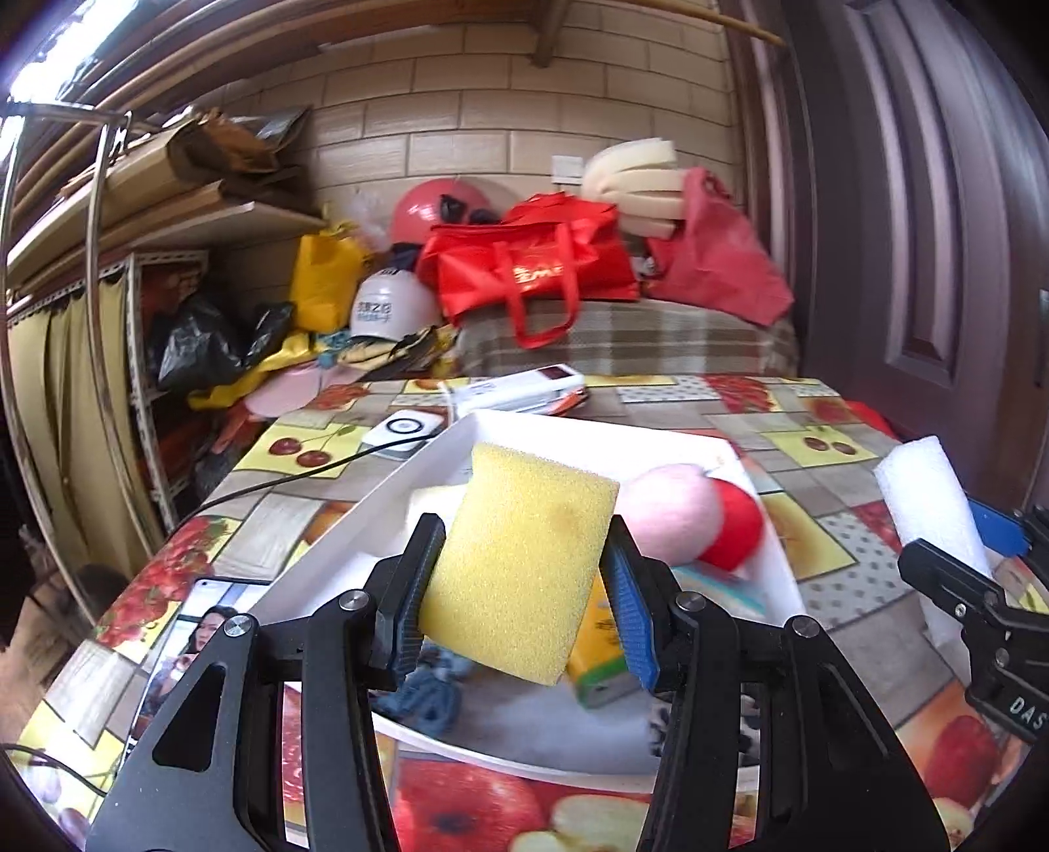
Input: Always grabbing the leftmost remaining item in view, which of the yellow sponge or the red plush ball gets picked second?
A: the yellow sponge
B: the red plush ball
Output: B: the red plush ball
Input: In the horizontal range covered by the yellow sponge and the red plush ball, is the yellow sponge at the right or left end?
A: right
B: left
Output: B: left
